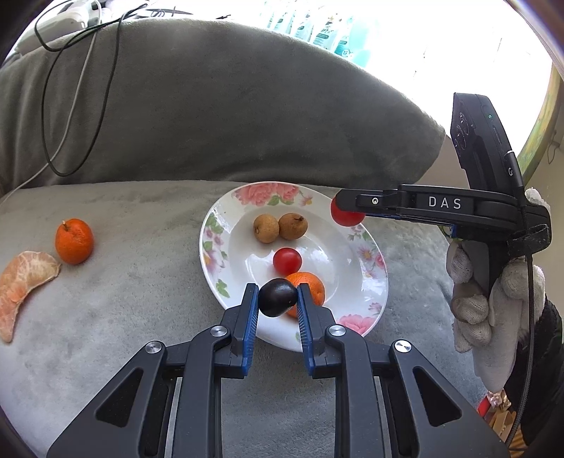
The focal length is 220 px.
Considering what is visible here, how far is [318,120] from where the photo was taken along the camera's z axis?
10.11 inches

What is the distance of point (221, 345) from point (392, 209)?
136 millimetres

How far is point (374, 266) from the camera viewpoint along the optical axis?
0.206m

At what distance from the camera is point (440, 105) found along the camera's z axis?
1.039 metres

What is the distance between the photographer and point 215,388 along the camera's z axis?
53 mm

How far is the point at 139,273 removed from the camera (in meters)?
0.152

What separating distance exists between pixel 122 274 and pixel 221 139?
187 mm

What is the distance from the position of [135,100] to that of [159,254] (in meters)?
0.167

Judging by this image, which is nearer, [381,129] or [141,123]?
[141,123]

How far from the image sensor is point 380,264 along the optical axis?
204 millimetres

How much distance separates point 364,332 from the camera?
0.145 metres

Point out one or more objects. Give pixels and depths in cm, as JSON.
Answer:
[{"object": "flowered plate", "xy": [211, 254], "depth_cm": 15.7}, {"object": "dark plum", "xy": [277, 298], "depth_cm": 11.4}]

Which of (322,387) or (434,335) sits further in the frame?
(434,335)

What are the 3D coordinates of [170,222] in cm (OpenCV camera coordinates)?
(-10.5, -1.2, 19.5)

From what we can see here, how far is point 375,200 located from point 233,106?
0.182 metres

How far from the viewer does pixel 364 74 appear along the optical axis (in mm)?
215

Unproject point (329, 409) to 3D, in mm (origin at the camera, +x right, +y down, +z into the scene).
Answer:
(39, 132, 121)

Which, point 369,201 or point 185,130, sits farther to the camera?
point 185,130
